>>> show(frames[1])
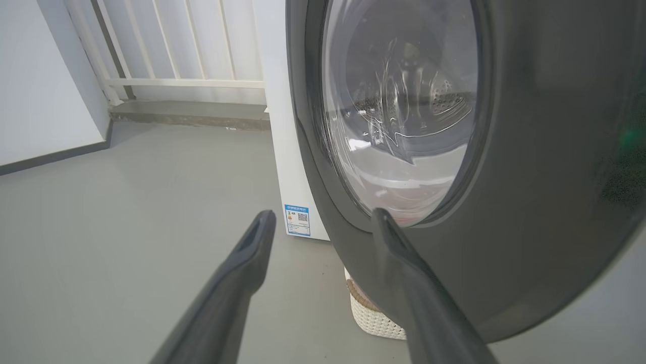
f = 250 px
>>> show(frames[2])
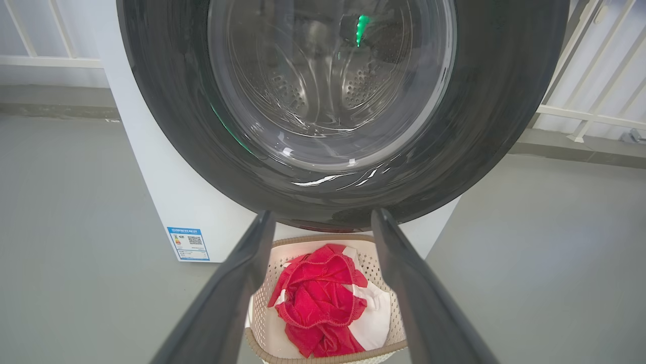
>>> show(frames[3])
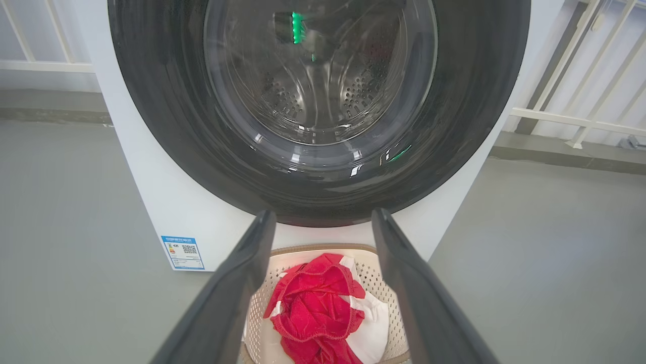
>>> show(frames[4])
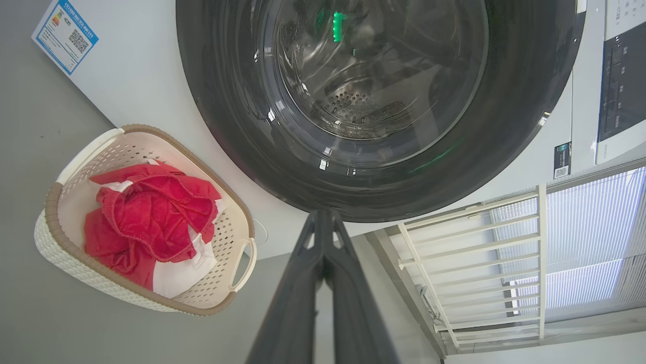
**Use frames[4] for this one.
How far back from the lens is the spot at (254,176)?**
0.413 metres

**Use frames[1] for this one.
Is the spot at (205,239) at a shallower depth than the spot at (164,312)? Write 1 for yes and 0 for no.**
0

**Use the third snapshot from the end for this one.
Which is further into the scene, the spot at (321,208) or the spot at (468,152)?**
the spot at (321,208)

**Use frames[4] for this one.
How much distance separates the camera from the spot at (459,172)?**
0.358 metres

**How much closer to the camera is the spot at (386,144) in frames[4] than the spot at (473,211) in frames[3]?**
0.457 metres

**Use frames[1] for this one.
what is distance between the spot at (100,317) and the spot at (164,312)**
0.150 metres

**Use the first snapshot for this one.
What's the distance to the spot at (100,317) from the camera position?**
0.538 metres

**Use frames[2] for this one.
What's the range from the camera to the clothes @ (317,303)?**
0.426 metres

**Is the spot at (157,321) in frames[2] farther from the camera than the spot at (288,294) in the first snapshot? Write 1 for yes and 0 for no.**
0

